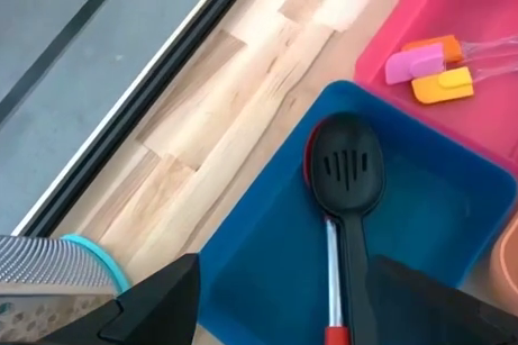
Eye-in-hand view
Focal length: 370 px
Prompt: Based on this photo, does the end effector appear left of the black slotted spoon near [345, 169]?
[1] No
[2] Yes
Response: 2

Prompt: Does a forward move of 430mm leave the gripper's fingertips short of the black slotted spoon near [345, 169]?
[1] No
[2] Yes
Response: 1

